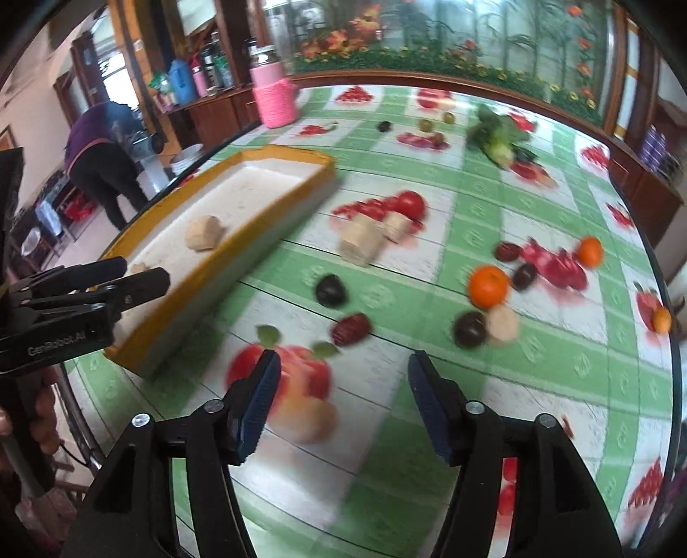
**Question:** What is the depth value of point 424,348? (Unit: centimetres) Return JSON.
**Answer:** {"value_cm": 17.6}

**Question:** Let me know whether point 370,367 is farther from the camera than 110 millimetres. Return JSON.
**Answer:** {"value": true}

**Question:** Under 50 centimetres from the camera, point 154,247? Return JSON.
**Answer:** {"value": true}

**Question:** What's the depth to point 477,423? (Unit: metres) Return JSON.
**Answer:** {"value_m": 0.065}

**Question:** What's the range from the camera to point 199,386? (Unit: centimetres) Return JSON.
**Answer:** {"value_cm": 17.3}

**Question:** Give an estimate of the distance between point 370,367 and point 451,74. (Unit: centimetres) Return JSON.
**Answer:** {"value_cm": 129.5}

